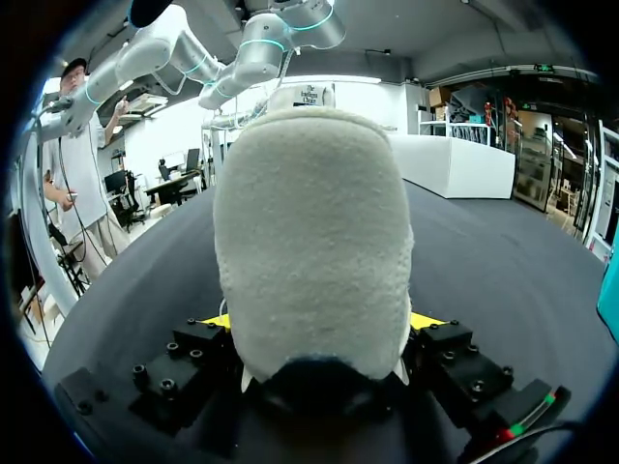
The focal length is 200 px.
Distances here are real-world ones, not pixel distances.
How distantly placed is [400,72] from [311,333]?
5.617 meters

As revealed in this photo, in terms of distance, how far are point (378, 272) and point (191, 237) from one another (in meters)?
0.312

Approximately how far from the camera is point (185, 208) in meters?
0.438

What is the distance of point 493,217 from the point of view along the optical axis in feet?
0.977

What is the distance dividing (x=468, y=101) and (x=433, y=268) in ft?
12.009

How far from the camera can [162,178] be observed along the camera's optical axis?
359.7 centimetres

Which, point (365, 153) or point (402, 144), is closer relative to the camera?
point (365, 153)

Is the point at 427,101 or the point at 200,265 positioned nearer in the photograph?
the point at 200,265

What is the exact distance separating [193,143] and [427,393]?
17.743ft

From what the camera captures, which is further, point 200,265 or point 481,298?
point 200,265

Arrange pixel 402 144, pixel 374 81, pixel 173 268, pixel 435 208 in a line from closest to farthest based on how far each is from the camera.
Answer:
pixel 173 268
pixel 435 208
pixel 402 144
pixel 374 81

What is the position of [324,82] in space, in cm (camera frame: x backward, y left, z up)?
(-366.6, -1.1, 356.0)

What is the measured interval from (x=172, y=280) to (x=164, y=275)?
23 millimetres

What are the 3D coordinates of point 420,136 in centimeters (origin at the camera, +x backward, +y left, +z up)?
(-44.6, -25.4, 26.7)

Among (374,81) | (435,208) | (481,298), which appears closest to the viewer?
(481,298)

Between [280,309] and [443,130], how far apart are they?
16.362 feet

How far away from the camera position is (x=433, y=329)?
73 mm

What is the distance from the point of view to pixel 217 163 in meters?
1.826

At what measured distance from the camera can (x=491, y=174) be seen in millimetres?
378

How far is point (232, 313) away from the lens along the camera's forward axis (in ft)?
0.190

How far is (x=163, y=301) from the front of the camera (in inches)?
5.69

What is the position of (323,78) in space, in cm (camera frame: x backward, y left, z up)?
(-358.5, 1.1, 362.1)

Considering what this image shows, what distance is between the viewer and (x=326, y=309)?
51mm
